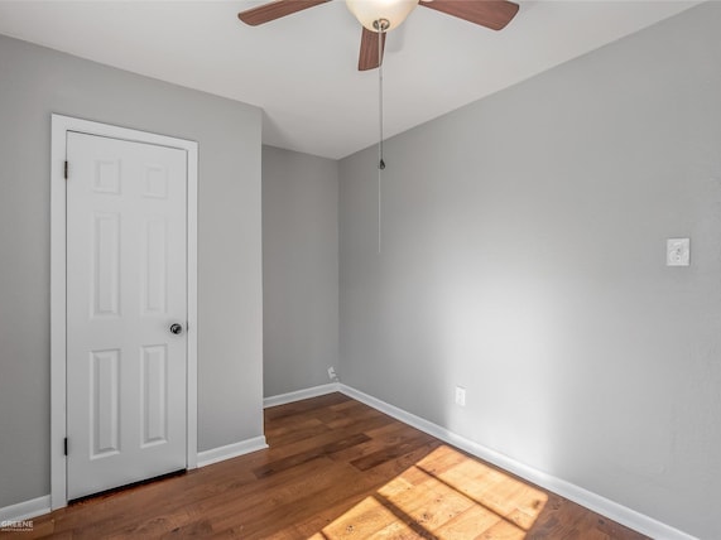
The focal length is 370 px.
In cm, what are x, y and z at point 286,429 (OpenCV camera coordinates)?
(-61, 130, 298)

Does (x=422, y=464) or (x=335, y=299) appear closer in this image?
(x=422, y=464)

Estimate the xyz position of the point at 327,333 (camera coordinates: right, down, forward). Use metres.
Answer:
(-0.36, 0.68, 3.89)

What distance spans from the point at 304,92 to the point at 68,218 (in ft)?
5.33

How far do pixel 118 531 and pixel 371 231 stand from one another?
2751 millimetres

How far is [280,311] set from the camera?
11.8 ft

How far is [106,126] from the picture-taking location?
81.7 inches

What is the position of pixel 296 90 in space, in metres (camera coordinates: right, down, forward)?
(-0.43, -1.20, 2.44)

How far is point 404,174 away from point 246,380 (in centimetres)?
207

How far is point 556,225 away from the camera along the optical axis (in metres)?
2.20

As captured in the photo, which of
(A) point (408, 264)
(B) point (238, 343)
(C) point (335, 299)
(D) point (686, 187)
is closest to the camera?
(D) point (686, 187)

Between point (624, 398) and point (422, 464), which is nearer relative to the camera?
point (624, 398)

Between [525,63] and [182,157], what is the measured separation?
2.16 m

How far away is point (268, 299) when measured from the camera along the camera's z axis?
139 inches

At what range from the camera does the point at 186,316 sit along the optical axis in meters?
2.35

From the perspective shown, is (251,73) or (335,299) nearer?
(251,73)

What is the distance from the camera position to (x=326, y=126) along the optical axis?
120 inches

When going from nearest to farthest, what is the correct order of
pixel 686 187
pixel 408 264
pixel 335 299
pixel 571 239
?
pixel 686 187 → pixel 571 239 → pixel 408 264 → pixel 335 299

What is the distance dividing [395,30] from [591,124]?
1167 millimetres

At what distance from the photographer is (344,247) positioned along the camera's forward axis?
12.7ft

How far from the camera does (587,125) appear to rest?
2061mm

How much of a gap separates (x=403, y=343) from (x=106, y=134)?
8.47ft

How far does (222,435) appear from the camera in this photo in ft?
8.23
